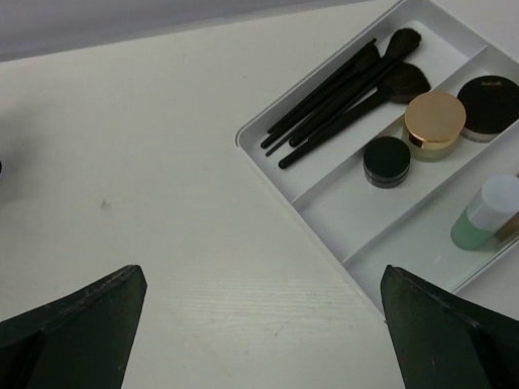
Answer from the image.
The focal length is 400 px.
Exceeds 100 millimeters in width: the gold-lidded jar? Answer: No
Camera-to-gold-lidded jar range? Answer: 379 millimeters
